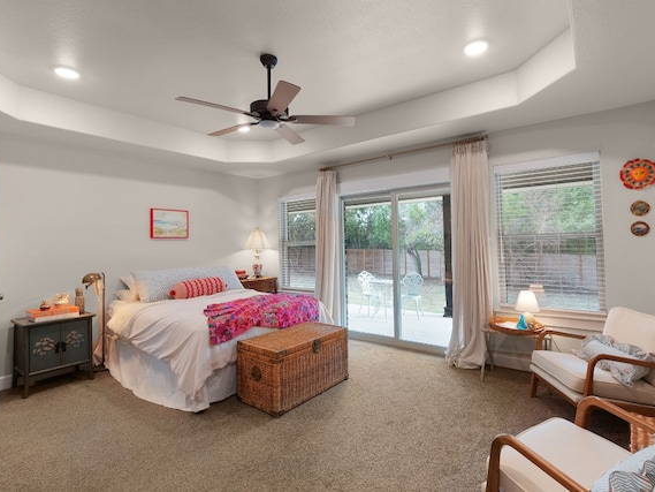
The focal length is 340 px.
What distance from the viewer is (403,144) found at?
414 cm

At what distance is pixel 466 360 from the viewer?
3.63 meters

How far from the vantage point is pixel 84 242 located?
4.09 m

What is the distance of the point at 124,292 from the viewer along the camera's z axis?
422cm

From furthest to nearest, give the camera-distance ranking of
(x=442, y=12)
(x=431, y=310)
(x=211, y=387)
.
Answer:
1. (x=431, y=310)
2. (x=211, y=387)
3. (x=442, y=12)

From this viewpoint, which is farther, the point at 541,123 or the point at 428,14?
the point at 541,123

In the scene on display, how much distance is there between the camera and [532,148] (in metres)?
3.44

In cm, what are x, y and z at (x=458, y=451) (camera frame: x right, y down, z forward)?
(86, 134, 219)

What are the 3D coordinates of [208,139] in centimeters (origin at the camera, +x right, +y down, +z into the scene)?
(-158, -142, 466)

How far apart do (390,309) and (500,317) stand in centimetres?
149

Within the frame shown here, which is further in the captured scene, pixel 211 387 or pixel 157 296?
pixel 157 296

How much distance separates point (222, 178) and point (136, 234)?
1.56 meters

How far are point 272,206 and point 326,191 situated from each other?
1308 mm

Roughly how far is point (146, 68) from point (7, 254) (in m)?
2.39

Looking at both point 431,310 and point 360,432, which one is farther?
point 431,310

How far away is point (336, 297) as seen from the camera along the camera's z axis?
16.2 ft

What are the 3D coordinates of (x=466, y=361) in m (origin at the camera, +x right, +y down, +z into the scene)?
(1.51, 1.25, 3.62)

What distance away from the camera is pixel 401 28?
236cm

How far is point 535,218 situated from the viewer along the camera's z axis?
3463 millimetres

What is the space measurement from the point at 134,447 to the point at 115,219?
2913 mm

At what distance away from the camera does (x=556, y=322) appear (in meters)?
3.30

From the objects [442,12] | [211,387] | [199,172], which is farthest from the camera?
[199,172]

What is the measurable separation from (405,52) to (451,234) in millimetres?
2056
